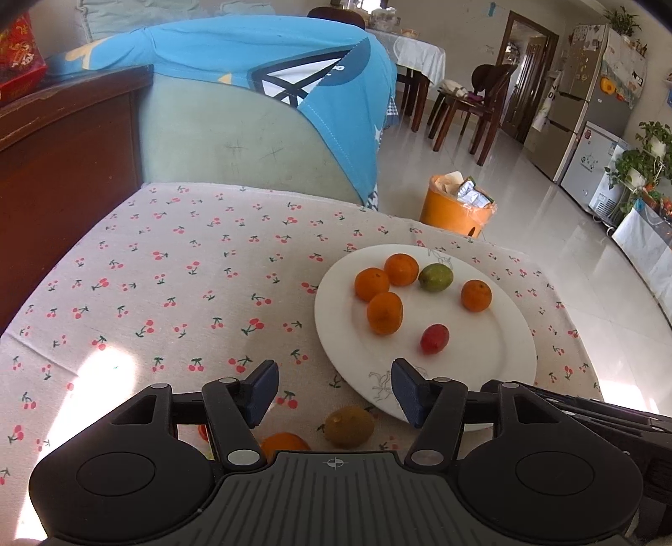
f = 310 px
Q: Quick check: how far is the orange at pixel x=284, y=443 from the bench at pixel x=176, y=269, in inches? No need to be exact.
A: Looks like 8 in.
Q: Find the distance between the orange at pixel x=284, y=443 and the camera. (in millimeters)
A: Somewhere near 155 mm.
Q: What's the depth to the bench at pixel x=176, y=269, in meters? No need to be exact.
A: I'd say 0.26 m.
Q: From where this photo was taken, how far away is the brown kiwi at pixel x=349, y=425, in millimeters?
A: Depth: 173 mm.
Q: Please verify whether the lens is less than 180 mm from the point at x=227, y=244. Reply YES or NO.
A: NO.
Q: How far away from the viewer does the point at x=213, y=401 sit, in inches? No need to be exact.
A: Depth: 3 in.
